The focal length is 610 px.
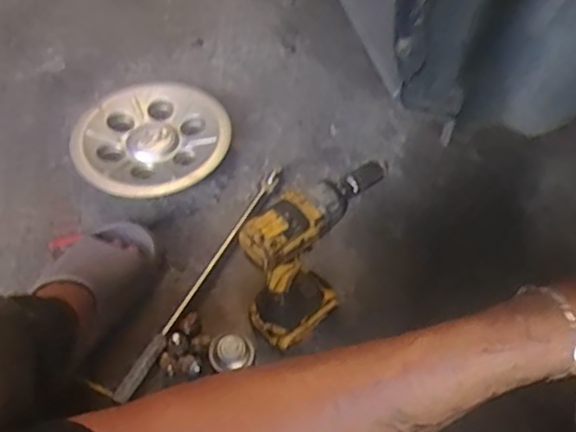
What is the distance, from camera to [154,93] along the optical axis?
42.89 inches

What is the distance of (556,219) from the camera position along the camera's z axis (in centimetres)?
101.1

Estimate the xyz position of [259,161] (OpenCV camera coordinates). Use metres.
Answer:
(-0.047, -0.090, 1.020)

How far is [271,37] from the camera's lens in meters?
1.23

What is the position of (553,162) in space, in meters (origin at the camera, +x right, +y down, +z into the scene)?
(0.467, -0.094, 1.078)

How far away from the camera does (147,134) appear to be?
101.9cm

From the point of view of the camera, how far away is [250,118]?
107.7 cm

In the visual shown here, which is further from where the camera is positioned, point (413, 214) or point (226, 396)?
point (413, 214)

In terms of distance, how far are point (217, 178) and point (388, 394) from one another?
690 mm

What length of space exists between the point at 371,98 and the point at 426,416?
856 mm

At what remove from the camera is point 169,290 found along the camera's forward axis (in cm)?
88.8

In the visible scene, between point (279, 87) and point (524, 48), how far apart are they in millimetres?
569

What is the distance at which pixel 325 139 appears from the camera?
1.06 meters

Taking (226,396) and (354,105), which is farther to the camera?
(354,105)

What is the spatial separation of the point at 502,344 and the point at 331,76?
0.94m

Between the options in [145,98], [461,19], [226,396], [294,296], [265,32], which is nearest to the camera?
[226,396]

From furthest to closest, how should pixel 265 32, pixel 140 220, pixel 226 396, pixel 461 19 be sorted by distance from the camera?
pixel 265 32 > pixel 140 220 > pixel 461 19 > pixel 226 396

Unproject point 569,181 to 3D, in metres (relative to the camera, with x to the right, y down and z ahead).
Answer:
(0.483, -0.060, 1.051)

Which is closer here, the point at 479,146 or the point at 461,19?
the point at 461,19

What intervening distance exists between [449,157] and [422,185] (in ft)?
0.28

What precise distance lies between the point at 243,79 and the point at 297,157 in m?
0.27

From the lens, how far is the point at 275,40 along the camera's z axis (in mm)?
1236

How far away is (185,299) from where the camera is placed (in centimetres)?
87.5
